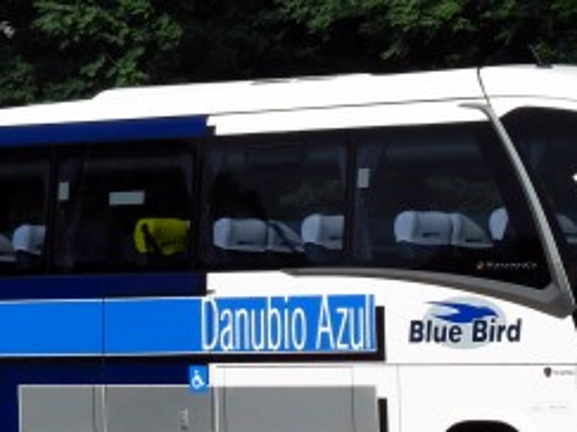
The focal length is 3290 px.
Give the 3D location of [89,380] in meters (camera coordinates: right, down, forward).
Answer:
(-1.51, 1.25, 24.85)

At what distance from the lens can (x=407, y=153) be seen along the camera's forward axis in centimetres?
2326

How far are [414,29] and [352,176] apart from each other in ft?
43.2

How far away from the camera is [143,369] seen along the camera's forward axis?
24.5 meters

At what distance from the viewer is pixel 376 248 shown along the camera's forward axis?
23.3m

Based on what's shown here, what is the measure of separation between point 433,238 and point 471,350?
2.74ft

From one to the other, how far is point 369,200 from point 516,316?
1.50 meters

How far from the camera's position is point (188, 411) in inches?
957

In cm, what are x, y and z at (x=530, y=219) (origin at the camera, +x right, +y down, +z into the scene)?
(165, 2, 2243)

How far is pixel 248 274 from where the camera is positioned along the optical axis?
2397cm

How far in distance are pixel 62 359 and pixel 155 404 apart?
36.8 inches

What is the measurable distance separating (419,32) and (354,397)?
45.4 feet

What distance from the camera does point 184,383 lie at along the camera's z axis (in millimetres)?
24289

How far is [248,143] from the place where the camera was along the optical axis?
24296 millimetres

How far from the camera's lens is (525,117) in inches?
891

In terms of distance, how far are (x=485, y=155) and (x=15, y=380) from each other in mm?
4647

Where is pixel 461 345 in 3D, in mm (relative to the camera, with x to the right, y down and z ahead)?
(1205, 899, 22844)

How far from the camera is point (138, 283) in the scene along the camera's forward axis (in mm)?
24584
